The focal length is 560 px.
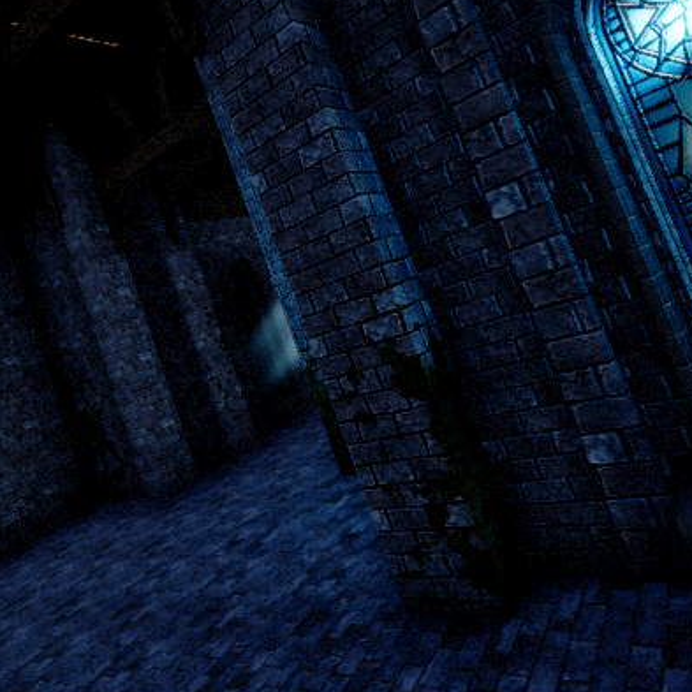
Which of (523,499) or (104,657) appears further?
(104,657)

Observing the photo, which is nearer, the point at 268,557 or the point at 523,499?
the point at 523,499

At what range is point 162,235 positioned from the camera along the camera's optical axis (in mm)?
13132

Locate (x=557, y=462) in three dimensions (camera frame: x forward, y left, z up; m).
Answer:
(4.70, -1.62, -0.85)

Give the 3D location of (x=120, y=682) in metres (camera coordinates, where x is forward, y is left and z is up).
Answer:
(5.71, 2.14, -3.08)

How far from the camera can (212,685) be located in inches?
203

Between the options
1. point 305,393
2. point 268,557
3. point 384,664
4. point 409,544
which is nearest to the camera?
point 384,664

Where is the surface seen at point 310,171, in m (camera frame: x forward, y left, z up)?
(4.54, 0.30, 1.48)

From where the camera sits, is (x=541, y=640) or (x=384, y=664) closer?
(x=541, y=640)

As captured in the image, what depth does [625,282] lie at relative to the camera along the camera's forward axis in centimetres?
407

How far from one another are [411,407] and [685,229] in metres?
2.38

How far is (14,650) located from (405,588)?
17.3 ft

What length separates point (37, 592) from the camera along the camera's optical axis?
9093 mm

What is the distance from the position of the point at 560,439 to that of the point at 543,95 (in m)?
2.59

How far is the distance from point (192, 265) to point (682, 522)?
38.8 ft

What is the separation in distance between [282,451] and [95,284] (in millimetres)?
5385

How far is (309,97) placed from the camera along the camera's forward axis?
4.35 meters

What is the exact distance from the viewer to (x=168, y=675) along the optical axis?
555cm

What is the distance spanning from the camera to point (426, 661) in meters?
4.54

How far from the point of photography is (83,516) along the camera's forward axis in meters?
13.2

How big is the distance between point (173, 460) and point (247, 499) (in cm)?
289

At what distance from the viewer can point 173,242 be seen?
522 inches

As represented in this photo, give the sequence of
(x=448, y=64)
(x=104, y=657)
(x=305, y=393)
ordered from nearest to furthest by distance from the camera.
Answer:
(x=448, y=64)
(x=104, y=657)
(x=305, y=393)
